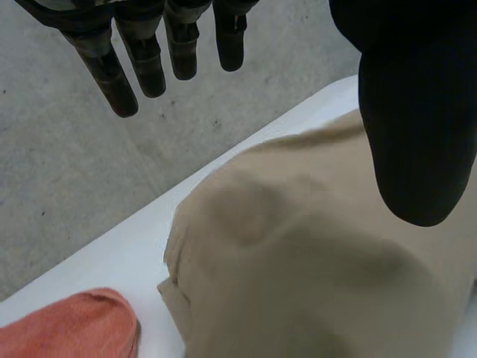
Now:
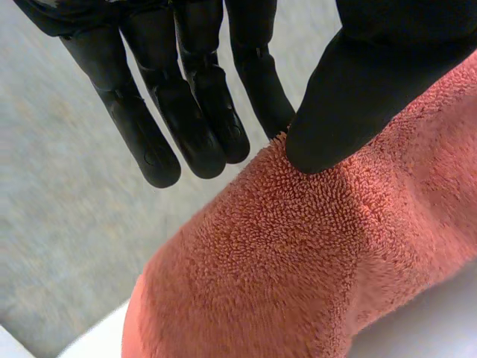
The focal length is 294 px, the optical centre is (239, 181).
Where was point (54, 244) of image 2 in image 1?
out of view
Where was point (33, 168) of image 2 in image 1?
out of view
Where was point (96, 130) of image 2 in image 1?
out of view
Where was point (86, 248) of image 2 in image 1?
out of view
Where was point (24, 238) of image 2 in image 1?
out of view
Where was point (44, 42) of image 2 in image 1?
out of view
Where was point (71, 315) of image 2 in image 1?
out of view
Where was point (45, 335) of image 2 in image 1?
out of view
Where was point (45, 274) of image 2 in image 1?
out of view
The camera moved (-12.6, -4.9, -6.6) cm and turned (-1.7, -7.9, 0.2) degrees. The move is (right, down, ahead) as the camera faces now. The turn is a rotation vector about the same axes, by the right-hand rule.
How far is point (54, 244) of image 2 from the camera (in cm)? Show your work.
In image 1: out of view, so can't triangulate
Depth by eye ~ 58.9 cm
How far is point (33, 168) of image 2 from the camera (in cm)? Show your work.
In image 1: out of view, so can't triangulate
Depth by eye ~ 56.4 cm
